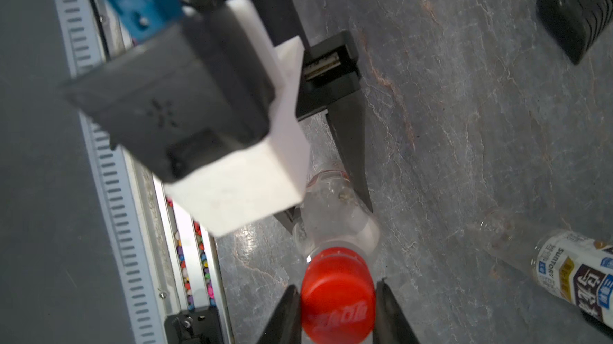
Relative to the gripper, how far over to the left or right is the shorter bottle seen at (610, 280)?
The side-to-side move that centers the gripper on the shorter bottle seen at (610, 280) is 22 centimeters to the right.
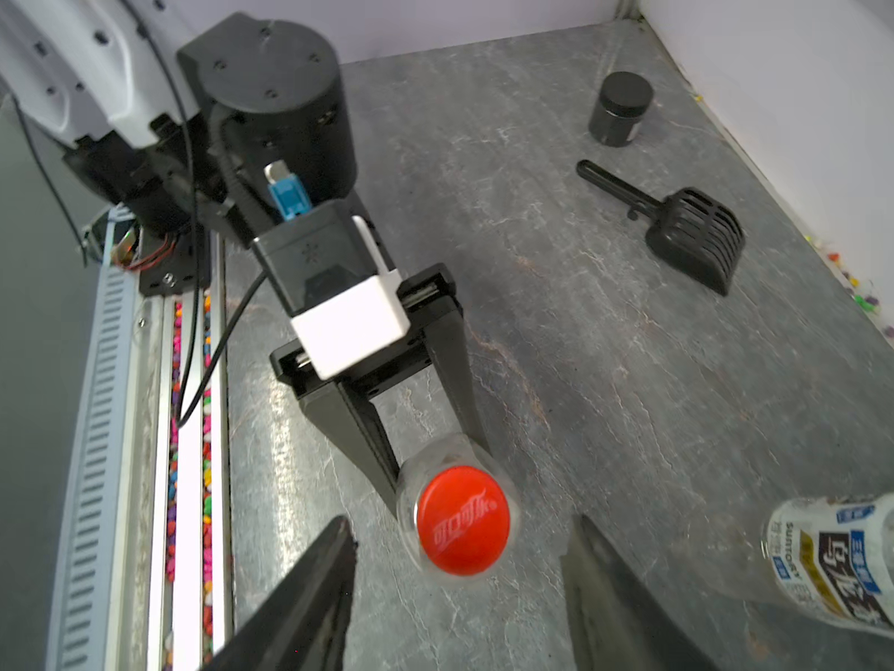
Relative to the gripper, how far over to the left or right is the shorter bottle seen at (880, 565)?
The side-to-side move that centers the gripper on the shorter bottle seen at (880, 565) is 20 centimeters to the right.
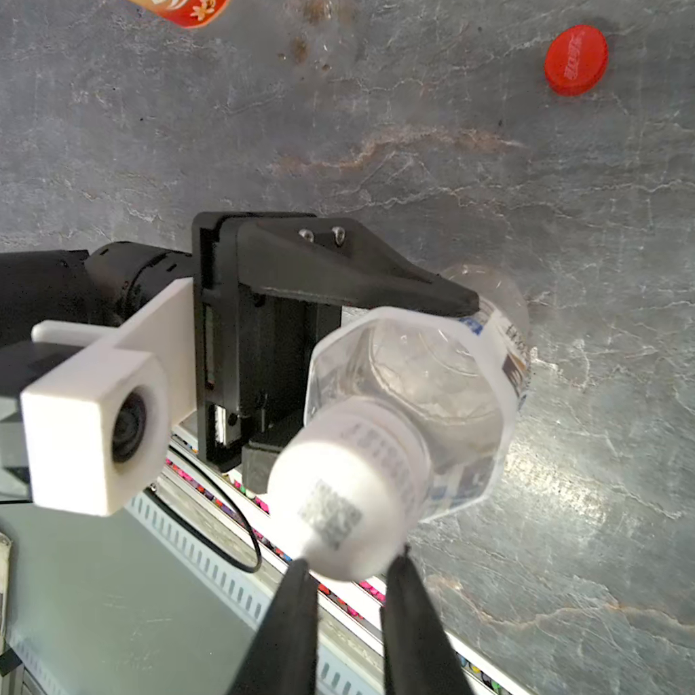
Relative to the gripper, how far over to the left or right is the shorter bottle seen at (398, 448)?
The side-to-side move that centers the gripper on the shorter bottle seen at (398, 448) is 1 centimeter to the right.
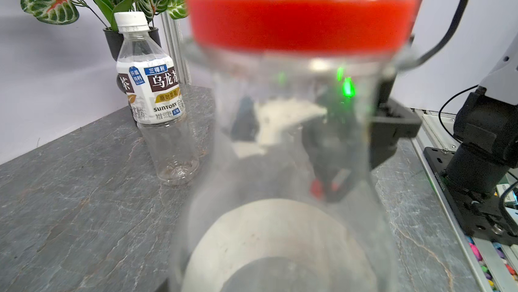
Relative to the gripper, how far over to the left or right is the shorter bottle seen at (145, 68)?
The side-to-side move that centers the gripper on the shorter bottle seen at (145, 68) is 14 centimeters to the left.
